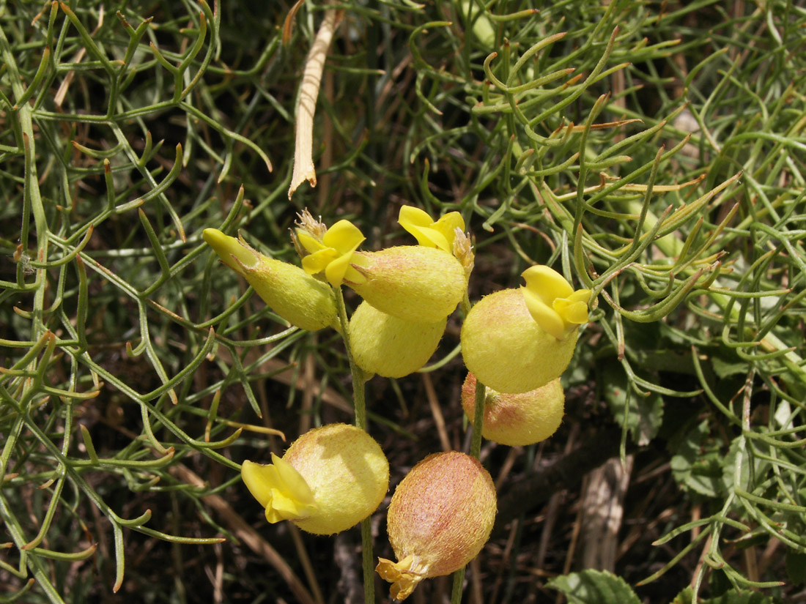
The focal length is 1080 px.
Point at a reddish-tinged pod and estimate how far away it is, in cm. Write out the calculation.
Pixel: (517, 412)
Edge pixels: (464, 410), (562, 415)
Apparent size = sqrt((562 - 464)^2 + (415 - 410)^2) = 98 px
Real size: about 1.6 cm
Depth = focal length * real size / apparent size = 1080 * 1.6 / 98 = 17.6 cm
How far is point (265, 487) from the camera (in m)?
0.161
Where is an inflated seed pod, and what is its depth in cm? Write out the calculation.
Pixel: (322, 480)
Edge pixels: (252, 494), (387, 465)
Apparent size = sqrt((387 - 252)^2 + (494 - 465)^2) = 138 px
Real size: about 2.1 cm
Depth = focal length * real size / apparent size = 1080 * 2.1 / 138 = 16.4 cm
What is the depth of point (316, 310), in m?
0.173
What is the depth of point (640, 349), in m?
0.255
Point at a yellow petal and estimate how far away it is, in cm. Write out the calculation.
Pixel: (279, 490)
Edge pixels: (243, 462), (311, 515)
Apparent size = sqrt((311 - 243)^2 + (515 - 462)^2) = 86 px
Real size: about 1.3 cm
Depth = focal length * real size / apparent size = 1080 * 1.3 / 86 = 16.3 cm
